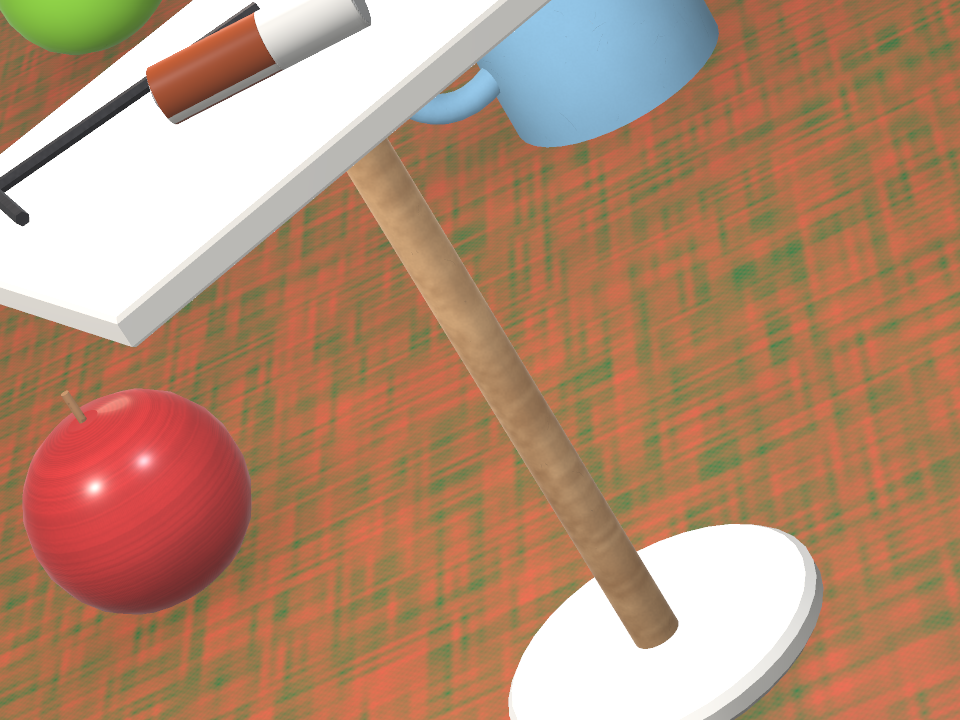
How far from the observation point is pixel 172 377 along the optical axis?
3.943 ft

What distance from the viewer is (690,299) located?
1068 millimetres

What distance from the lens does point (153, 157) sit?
819 millimetres

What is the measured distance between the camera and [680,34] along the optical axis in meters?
1.187

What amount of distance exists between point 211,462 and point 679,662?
19.7cm

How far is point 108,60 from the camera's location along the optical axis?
4.851ft

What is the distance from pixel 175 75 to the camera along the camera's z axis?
32.21 inches

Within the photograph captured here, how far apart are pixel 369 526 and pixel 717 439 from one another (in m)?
0.114

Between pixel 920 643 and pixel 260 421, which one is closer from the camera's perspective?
pixel 920 643

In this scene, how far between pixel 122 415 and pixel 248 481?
43mm

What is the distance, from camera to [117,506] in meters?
1.034

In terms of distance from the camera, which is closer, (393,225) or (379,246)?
(393,225)

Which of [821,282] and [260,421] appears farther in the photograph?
[260,421]

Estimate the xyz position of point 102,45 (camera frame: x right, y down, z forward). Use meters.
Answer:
(-0.150, -0.125, 1.472)

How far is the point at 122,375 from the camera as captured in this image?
1.223m

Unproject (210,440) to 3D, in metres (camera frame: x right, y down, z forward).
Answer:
(-0.077, 0.023, 1.051)
